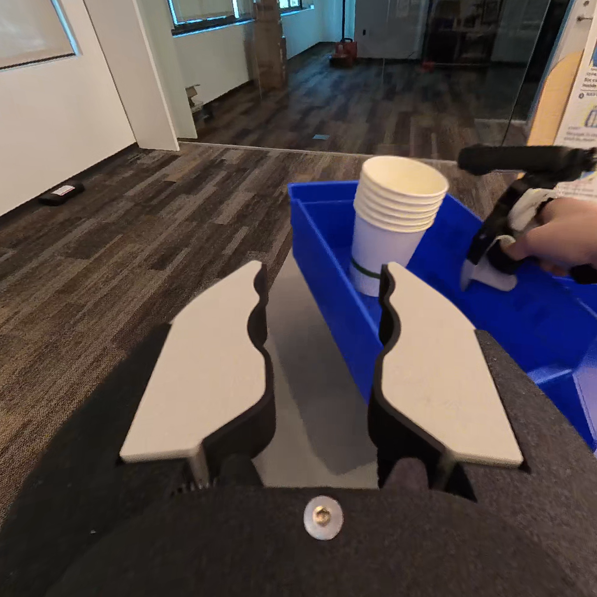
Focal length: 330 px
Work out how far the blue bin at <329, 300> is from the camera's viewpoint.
Depth: 341 millimetres.
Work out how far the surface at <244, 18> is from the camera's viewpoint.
Depth: 4585 millimetres.
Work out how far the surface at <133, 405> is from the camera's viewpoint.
Depth: 74 millimetres.
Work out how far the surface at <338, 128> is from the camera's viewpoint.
Depth: 3460 millimetres.
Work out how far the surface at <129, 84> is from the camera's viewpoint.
Depth: 2803 millimetres.
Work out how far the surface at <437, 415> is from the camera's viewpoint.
Depth: 68 millimetres.
